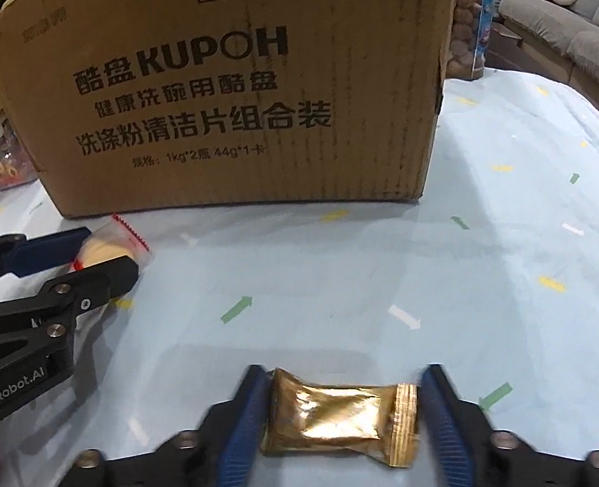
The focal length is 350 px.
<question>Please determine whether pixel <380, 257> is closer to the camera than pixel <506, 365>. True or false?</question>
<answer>false</answer>
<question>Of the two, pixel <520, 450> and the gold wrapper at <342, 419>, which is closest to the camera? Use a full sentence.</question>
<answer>When pixel <520, 450> and the gold wrapper at <342, 419> are compared by distance to the camera, the closer is pixel <520, 450>.</answer>
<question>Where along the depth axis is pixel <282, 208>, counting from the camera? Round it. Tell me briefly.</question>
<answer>Pixel <282, 208> sits 18 cm from the camera.</answer>
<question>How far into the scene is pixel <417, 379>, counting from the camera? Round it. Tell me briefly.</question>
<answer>The camera is separated from pixel <417, 379> by 12 cm.</answer>
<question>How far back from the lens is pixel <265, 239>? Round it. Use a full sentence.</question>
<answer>Relative to the camera, pixel <265, 239> sits at a depth of 17 cm.</answer>
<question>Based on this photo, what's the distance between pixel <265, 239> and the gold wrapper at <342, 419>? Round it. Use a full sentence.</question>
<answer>In the real scene, pixel <265, 239> and the gold wrapper at <342, 419> are separated by 9 cm, point to point.</answer>
